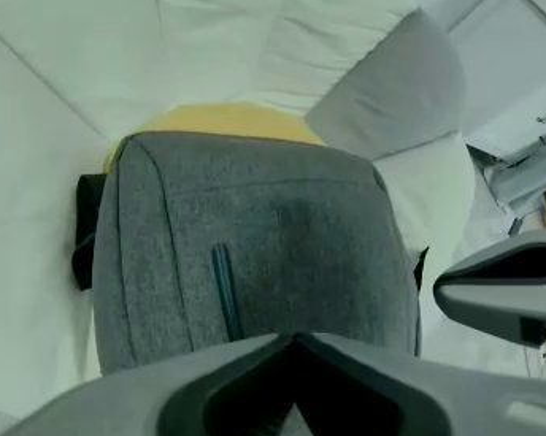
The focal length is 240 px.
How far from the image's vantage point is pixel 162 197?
164 millimetres

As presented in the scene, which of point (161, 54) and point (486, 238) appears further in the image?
point (486, 238)

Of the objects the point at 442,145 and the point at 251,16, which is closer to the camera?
the point at 251,16

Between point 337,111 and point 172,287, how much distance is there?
15.75 inches

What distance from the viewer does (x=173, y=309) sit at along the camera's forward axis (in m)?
0.142

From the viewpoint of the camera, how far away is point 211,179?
17.8 cm

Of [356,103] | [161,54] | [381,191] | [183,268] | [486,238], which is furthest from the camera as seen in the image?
[486,238]

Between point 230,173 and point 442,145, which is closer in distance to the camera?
point 230,173

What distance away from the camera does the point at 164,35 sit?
10.59 inches

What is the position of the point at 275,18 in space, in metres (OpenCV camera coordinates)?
(-0.003, -0.298, 0.296)

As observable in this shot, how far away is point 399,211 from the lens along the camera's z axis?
1.152 ft

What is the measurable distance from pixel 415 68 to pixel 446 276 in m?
0.392

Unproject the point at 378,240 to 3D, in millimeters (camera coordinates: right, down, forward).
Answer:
(97, 21, 208)

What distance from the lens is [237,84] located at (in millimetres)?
367

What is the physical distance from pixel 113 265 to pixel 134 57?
0.273m

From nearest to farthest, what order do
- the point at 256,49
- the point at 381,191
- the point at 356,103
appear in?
the point at 381,191 < the point at 256,49 < the point at 356,103

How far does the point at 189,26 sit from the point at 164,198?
276 mm

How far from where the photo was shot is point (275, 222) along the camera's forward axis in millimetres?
179

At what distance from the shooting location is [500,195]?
1187mm

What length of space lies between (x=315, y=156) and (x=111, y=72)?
0.888 feet

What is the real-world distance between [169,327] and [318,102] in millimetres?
433

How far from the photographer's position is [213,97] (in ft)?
1.203

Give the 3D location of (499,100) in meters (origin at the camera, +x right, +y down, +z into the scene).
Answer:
(0.885, -0.477, 0.654)
